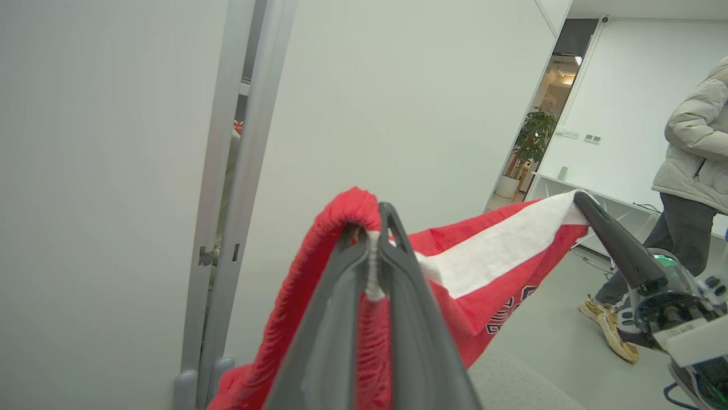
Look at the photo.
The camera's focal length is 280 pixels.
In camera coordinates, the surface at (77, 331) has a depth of 0.354 metres.
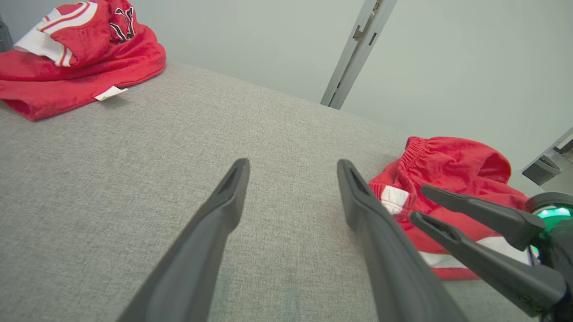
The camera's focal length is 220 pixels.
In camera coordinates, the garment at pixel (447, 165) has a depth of 0.264 metres.
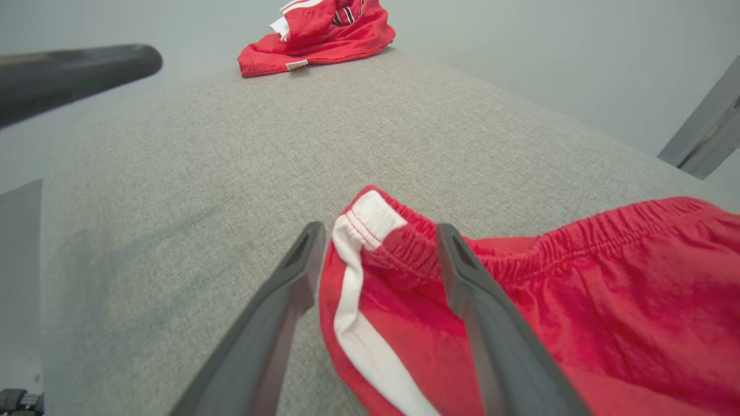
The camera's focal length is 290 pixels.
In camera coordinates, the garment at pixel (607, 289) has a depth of 0.123 metres.
